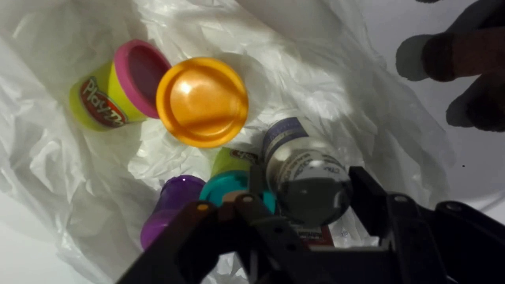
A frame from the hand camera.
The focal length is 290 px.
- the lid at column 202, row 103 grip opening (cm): 4.9
